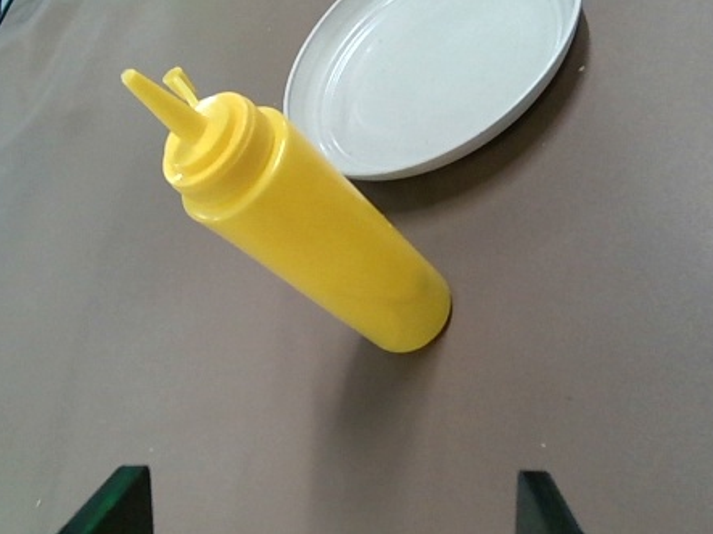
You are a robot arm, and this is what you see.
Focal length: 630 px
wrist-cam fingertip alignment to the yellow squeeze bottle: left 1.2 inches, up 3.1 inches
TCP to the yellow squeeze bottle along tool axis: 2.0 inches
